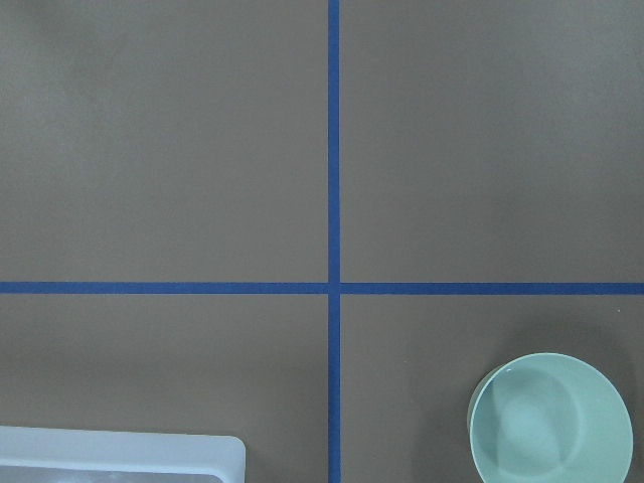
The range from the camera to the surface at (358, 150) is 0.410 meters.
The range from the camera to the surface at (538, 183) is 0.405 meters.
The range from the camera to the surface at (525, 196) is 0.404 meters.
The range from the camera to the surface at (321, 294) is 0.396 meters.
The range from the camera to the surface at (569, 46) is 0.419 meters.
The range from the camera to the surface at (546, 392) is 0.386 meters.
